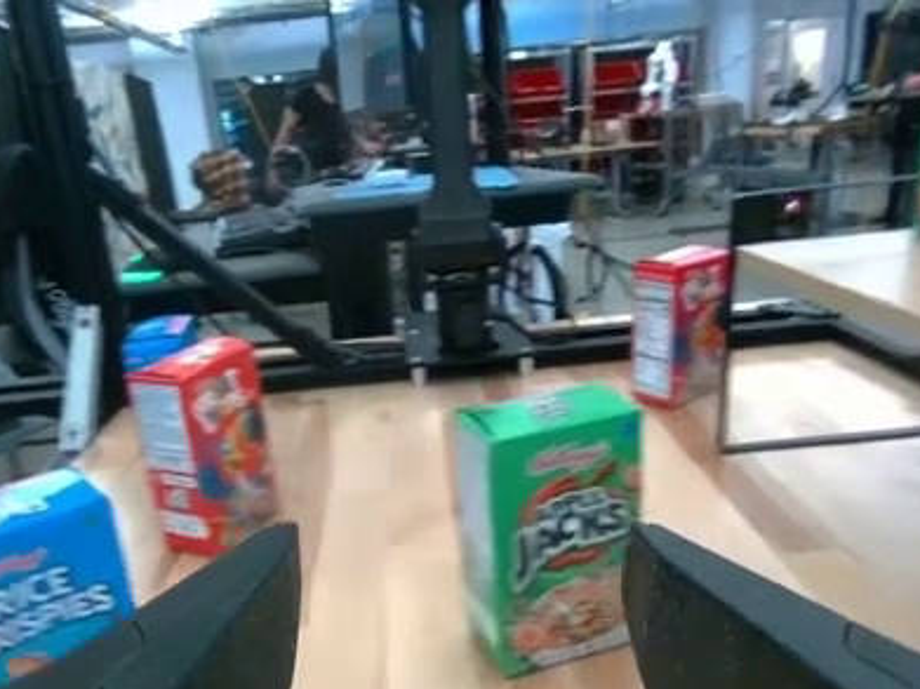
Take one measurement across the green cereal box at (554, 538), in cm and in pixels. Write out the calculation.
Actual size ≈ 12.6 cm
Edge pixels: (543, 392), (564, 660)
Apparent size = √((564 − 543)² + (660 − 392)²) = 269 px
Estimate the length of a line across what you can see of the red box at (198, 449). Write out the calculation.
Actual size ≈ 7.5 cm
Edge pixels: (147, 461), (264, 434)
Apparent size = √((264 − 147)² + (461 − 434)²) = 120 px
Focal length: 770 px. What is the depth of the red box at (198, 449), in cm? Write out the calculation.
Distance from the camera = focal length × actual size / apparent size = 770 × 7.5 / 120 = 48.1 cm
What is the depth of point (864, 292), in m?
0.356
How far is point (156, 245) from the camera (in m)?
0.748
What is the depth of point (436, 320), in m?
0.848
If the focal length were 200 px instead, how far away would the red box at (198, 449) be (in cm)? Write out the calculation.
Distance from the camera = focal length × actual size / apparent size = 200 × 7.5 / 120 = 12.5 cm
